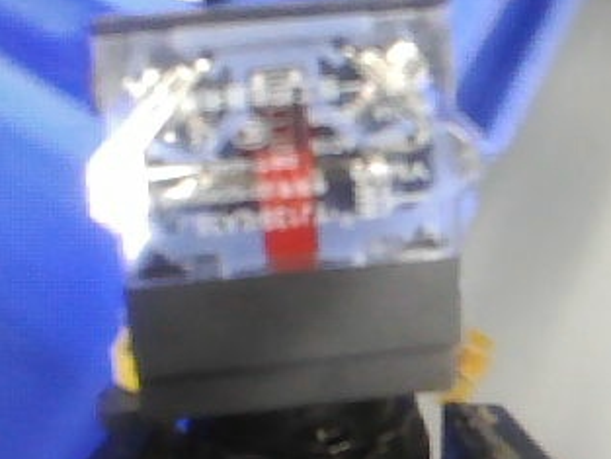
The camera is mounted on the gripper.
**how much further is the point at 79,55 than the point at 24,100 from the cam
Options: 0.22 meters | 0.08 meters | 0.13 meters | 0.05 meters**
0.05 meters

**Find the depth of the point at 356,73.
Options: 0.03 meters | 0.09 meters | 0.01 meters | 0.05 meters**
0.09 meters

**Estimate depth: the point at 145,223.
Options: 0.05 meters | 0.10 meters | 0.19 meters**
0.10 meters

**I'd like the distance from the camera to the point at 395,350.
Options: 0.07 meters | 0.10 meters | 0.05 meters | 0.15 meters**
0.10 meters

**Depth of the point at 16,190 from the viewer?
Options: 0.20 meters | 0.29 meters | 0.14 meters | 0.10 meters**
0.29 meters

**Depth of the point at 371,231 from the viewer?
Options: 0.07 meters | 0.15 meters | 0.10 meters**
0.10 meters

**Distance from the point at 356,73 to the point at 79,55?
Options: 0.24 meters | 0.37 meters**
0.24 meters

